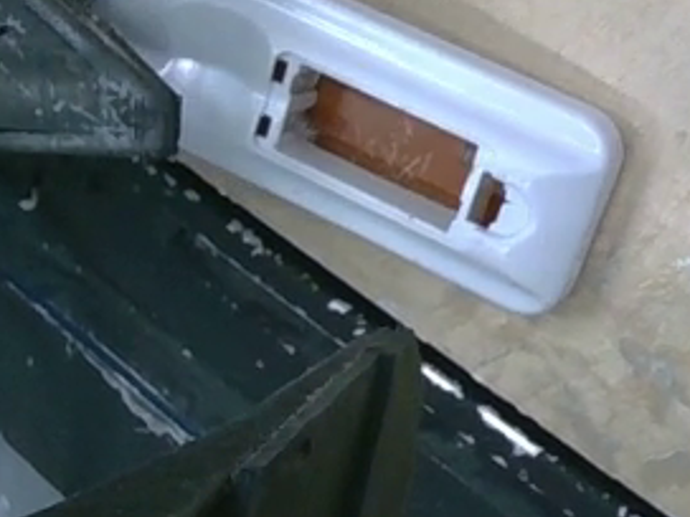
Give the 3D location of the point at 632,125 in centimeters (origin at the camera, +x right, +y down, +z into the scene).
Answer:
(6.2, -2.9, 23.5)

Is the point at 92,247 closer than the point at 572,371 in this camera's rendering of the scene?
No

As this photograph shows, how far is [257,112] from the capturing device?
0.264 metres

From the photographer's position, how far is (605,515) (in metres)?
0.254

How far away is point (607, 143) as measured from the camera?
0.747ft

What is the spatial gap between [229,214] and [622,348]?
122mm

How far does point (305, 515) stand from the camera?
10.9 cm

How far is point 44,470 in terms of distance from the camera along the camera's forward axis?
377 mm

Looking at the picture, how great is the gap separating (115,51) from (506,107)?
0.252ft

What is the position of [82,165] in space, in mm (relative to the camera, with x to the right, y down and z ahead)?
(-74, -28, 353)

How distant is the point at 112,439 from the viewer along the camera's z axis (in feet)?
1.159

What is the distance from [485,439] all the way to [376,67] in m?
0.094

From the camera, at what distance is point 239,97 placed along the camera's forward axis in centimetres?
26.6

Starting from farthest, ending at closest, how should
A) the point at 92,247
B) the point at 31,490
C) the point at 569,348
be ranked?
the point at 31,490
the point at 92,247
the point at 569,348

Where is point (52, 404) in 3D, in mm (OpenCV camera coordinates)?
(-84, 42, 370)

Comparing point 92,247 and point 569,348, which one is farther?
point 92,247

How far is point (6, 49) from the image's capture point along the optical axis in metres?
0.227

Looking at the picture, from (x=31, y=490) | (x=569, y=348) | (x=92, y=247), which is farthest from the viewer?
(x=31, y=490)

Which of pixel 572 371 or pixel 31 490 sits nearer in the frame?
pixel 572 371

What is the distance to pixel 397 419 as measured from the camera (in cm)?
14.7

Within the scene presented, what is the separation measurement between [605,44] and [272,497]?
164mm

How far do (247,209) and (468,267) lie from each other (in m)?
0.088

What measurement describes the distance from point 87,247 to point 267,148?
0.109 metres
